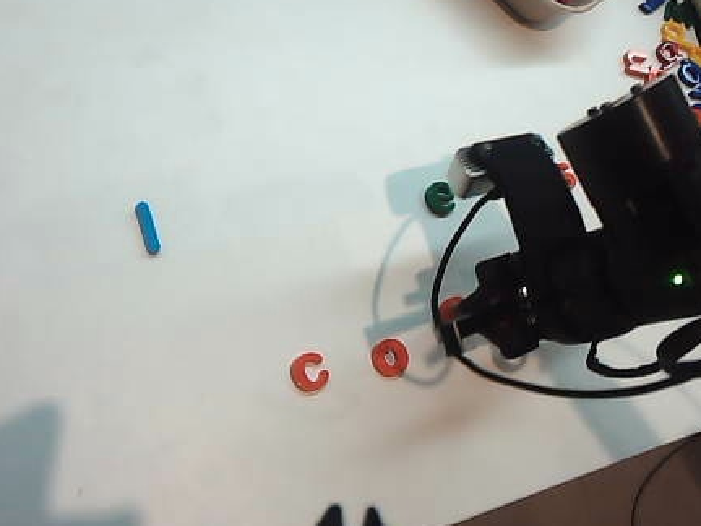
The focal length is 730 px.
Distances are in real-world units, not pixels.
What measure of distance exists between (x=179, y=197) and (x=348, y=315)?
12.9 cm

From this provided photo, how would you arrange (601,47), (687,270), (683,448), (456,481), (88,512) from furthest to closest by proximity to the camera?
(683,448) → (601,47) → (456,481) → (88,512) → (687,270)

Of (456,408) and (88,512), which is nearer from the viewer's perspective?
(88,512)

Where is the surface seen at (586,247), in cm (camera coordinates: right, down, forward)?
(12.1, -0.8, 36.9)

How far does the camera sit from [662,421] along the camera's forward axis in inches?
21.77

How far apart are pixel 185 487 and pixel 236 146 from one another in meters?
0.209

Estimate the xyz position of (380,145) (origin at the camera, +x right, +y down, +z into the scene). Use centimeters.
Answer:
(2.1, -8.4, 52.2)

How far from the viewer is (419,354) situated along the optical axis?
19.50 inches

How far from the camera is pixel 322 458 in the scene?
18.01 inches

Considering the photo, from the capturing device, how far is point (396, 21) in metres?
0.552

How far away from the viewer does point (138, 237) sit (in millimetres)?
451

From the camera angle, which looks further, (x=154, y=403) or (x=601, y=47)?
(x=601, y=47)

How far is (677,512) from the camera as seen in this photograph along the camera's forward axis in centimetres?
151.7

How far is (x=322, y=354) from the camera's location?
472mm

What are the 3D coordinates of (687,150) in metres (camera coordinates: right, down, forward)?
(0.149, -0.050, 0.313)

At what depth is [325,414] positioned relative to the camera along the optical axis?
0.464 meters

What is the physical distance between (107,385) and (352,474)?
0.502 feet

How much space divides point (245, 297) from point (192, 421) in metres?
0.078

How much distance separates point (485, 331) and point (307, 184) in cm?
16.0

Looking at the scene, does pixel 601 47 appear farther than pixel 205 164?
Yes

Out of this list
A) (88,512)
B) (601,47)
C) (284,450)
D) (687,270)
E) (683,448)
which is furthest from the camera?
(683,448)

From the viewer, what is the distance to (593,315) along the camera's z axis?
0.371 meters

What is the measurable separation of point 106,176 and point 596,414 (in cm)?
37.2
